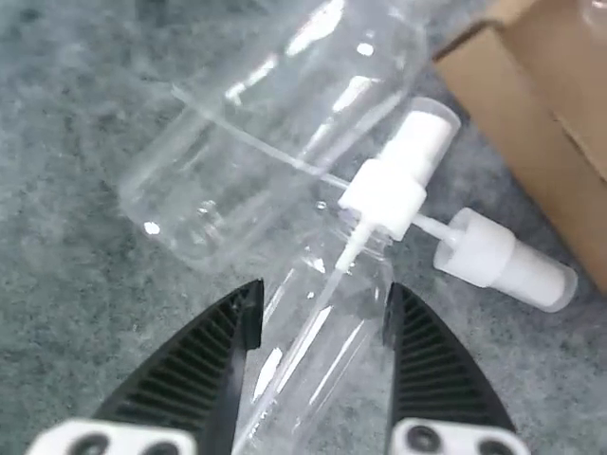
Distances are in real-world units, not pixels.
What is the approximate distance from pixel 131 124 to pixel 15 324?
3.58 inches

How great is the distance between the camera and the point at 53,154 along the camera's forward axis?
0.153 metres

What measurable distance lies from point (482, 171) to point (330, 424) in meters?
0.117

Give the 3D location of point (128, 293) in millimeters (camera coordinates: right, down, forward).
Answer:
(-69, 25, 162)

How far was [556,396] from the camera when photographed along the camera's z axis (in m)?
0.170

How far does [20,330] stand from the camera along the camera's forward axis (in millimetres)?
166

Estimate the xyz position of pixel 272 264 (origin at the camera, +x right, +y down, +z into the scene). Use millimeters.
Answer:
(-15, 14, 161)

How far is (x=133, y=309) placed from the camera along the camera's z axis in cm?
16.3

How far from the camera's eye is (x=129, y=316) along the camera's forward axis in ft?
0.537

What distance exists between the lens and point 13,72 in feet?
0.484

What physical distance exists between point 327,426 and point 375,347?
0.039 metres

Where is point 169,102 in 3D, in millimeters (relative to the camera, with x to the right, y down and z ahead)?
(-50, -44, 150)

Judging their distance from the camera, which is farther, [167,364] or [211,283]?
[211,283]

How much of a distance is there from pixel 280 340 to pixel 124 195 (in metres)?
0.079

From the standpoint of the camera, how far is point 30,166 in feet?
0.504

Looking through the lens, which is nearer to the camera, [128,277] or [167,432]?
[167,432]

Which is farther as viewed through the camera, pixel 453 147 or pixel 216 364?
pixel 453 147

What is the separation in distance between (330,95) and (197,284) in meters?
0.085

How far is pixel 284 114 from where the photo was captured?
0.152 meters

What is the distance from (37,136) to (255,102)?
0.256 feet

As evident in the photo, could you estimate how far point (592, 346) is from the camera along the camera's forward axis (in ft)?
0.555
